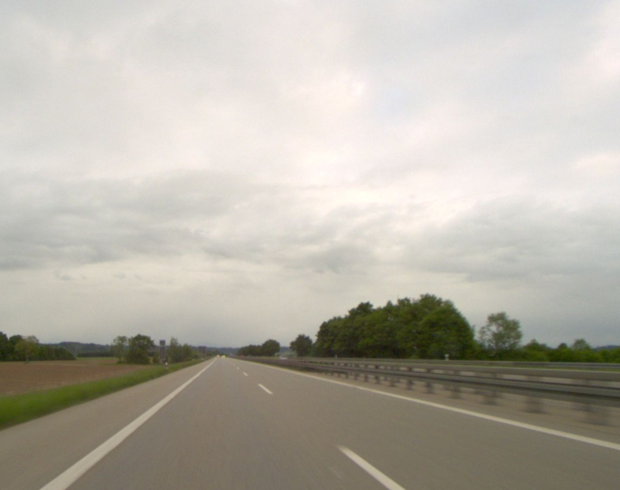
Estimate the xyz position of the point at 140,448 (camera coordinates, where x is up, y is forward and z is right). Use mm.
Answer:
(-3592, 8035, -3021)

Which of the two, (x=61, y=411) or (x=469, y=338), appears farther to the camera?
(x=469, y=338)

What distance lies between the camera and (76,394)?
53.5 feet

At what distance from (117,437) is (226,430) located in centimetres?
238

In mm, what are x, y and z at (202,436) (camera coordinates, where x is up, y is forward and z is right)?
(-3765, 9177, -2117)

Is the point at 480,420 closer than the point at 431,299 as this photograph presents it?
Yes

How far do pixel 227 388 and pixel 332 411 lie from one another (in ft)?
34.3

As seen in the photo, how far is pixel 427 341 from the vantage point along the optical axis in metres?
68.1

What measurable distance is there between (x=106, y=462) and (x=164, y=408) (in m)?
7.72

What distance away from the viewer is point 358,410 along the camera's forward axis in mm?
13653

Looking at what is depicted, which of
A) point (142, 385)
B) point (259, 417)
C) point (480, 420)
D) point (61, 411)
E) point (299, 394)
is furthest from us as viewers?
point (142, 385)

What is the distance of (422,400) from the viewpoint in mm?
16282

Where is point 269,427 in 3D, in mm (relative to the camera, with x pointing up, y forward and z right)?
(-4068, 10699, -881)

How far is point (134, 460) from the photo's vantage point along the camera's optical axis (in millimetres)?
7127

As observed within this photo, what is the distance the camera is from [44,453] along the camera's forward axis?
24.5ft

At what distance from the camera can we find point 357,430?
10.3 meters

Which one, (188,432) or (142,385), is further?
(142,385)

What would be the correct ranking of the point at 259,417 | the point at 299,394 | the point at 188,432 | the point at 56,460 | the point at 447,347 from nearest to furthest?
the point at 56,460 < the point at 188,432 < the point at 259,417 < the point at 299,394 < the point at 447,347

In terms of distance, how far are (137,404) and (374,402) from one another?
8.00 metres

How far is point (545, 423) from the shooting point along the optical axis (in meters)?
11.5

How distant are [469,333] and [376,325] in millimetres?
19354

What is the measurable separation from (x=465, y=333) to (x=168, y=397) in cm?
5258

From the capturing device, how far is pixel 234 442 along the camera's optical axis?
28.5 ft
